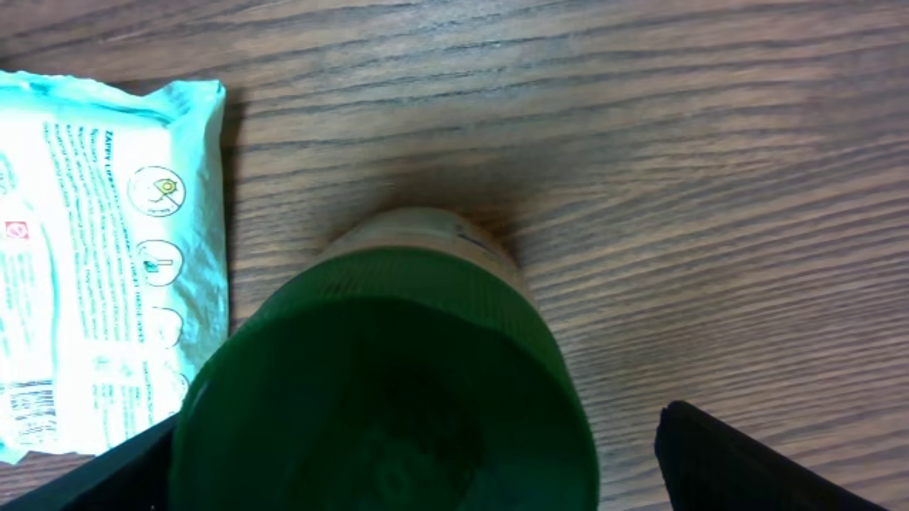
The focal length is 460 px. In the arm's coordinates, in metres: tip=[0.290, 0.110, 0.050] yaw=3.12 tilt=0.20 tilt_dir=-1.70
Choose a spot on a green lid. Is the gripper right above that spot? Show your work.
Green lid: pixel (384, 399)
Spot straight below the gripper: (447, 318)
Offset right in the image ~ -0.010 m
Offset up in the image ~ 0.021 m (as if seen from straight overhead; perspective puts the point's pixel below the landing spot)
Image right, in the arm's axes = (cos(yaw), sin(yaw)) = (cos(3.12), sin(3.12)) = (-1.000, 0.022)
Image up, in the arm's axes = (-sin(yaw), cos(yaw)) = (-0.022, -1.000)
Move = offset right * image right + offset up * image up = -0.010 * (-1.000, 0.022) + 0.021 * (-0.022, -1.000) = (0.010, -0.021) m
New position = tip + move = (0.290, 0.110) + (0.010, -0.021) = (0.300, 0.089) m
Distance to move = sqrt(0.010**2 + (-0.021)**2) = 0.023 m
Lined up (within 0.02 m)? 0.023 >= 0.02, so no
